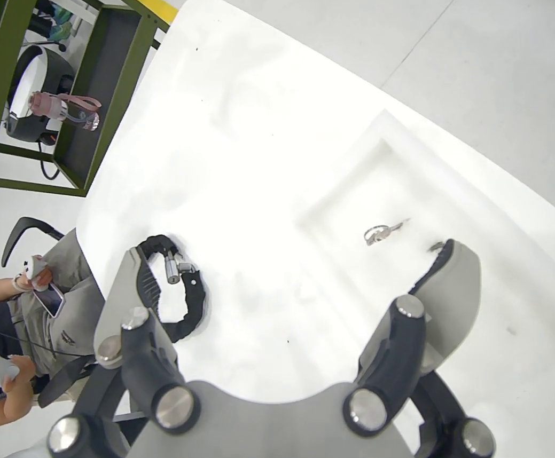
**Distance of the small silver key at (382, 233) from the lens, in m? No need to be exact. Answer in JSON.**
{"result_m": 0.27}

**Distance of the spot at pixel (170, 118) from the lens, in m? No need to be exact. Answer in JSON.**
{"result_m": 0.45}

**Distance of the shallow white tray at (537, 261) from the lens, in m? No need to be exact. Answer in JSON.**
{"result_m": 0.20}

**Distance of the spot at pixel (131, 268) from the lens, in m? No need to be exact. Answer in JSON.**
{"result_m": 0.10}

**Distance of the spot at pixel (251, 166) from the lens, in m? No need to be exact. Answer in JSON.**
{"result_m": 0.36}

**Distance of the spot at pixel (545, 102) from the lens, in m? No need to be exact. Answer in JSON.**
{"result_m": 0.64}

